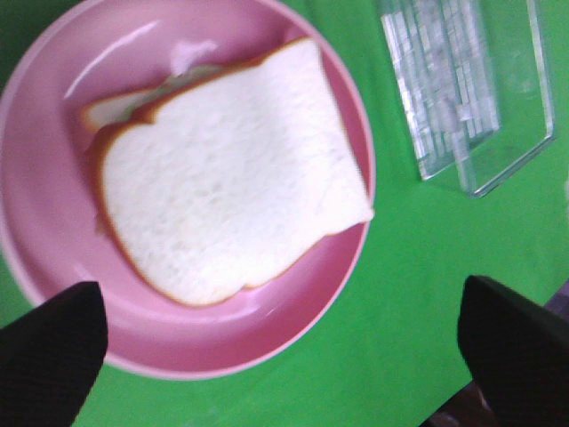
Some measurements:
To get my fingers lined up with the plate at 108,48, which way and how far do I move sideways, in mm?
left 78 millimetres
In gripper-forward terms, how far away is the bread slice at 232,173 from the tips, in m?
0.11 metres
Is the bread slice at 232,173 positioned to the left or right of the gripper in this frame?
left
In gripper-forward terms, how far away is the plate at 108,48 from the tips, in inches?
4 inches
